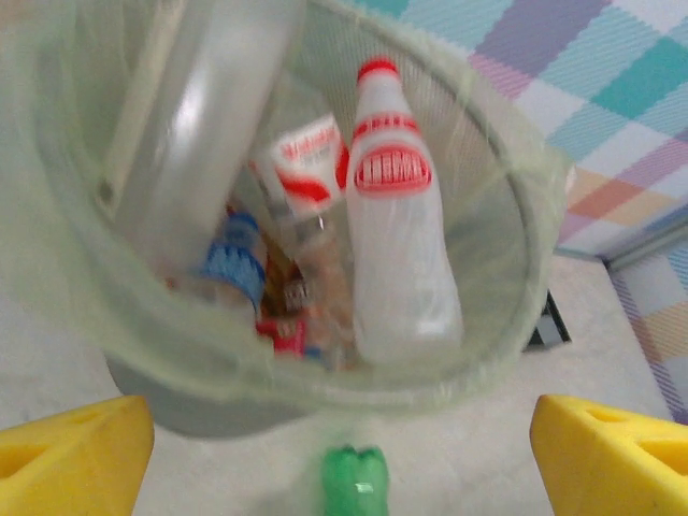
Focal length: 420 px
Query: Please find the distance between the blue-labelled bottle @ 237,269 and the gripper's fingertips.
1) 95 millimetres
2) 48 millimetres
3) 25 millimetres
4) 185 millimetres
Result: 4
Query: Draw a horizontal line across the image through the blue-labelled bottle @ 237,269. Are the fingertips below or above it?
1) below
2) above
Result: 1
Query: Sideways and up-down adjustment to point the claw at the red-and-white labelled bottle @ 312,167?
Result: left: 16 millimetres and up: 9 millimetres
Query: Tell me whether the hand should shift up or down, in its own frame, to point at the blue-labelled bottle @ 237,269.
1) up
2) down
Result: 2
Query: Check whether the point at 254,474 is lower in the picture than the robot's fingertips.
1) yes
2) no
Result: 1
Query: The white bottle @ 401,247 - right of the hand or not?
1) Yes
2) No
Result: 1
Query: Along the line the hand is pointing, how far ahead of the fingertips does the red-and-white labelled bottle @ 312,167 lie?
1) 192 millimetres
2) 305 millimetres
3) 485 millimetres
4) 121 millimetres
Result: 1
